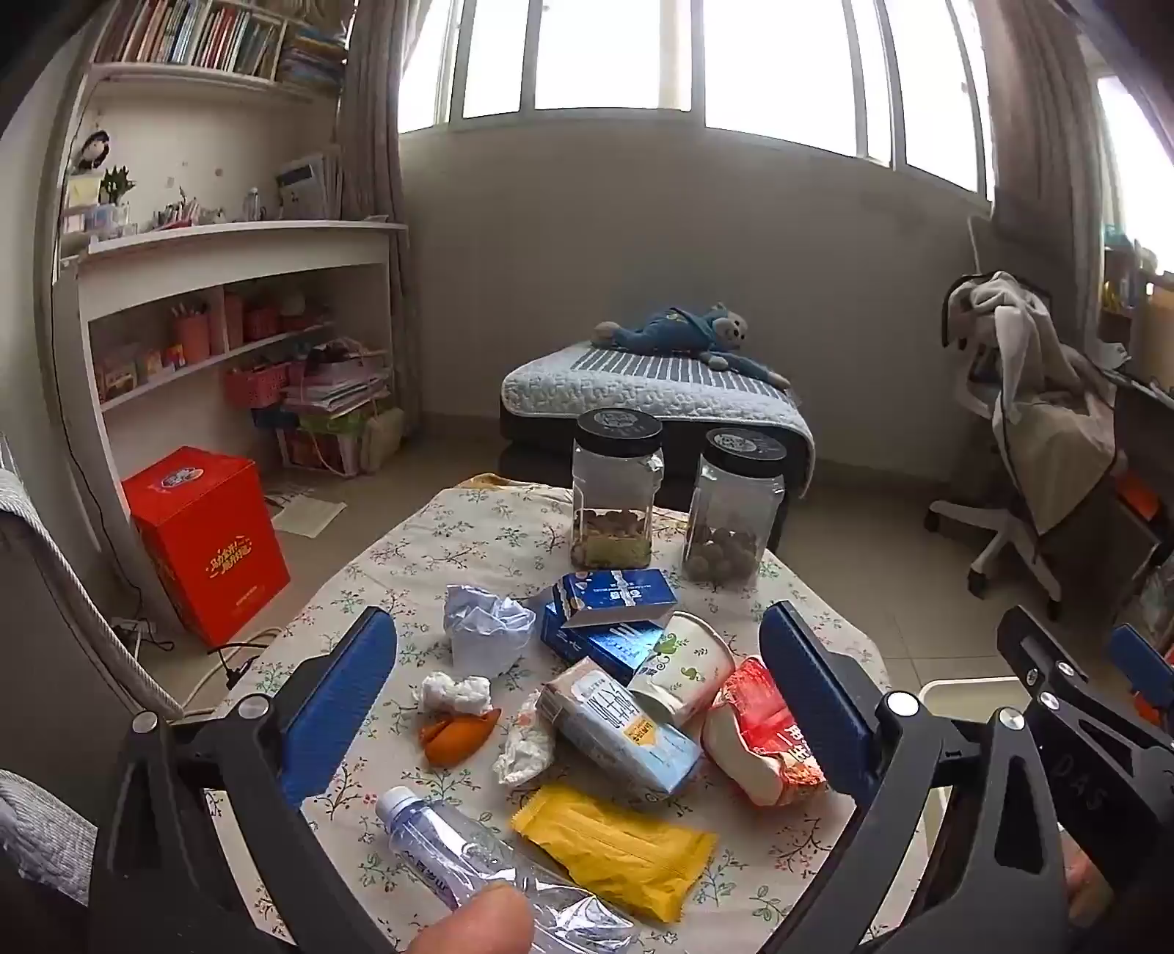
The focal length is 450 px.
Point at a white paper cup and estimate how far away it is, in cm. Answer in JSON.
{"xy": [679, 680], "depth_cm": 31.2}
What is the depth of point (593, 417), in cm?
48.4
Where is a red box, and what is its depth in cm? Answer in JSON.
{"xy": [197, 505], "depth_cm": 56.2}
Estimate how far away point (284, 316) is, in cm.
106.6
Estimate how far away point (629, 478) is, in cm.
45.6
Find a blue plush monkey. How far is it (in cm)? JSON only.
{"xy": [711, 336], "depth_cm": 98.2}
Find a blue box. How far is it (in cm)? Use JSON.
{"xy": [601, 597], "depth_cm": 38.5}
